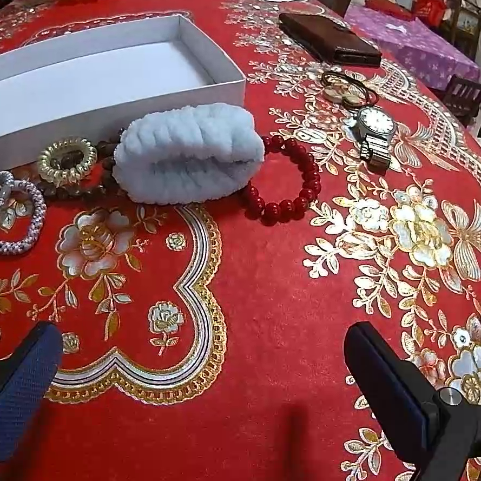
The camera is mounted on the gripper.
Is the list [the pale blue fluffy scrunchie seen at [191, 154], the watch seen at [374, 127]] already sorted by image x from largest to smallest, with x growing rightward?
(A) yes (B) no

B

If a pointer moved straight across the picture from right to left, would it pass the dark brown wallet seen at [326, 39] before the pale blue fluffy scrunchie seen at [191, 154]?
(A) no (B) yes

B

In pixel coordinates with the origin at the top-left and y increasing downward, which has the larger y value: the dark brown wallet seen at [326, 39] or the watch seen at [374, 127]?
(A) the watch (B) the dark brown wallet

A

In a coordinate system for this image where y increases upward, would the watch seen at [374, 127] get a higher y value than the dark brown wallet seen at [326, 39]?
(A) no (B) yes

A

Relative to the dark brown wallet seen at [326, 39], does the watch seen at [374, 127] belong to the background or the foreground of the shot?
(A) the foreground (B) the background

A

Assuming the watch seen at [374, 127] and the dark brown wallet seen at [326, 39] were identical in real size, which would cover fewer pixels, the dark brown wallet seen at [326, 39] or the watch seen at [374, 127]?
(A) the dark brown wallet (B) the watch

A

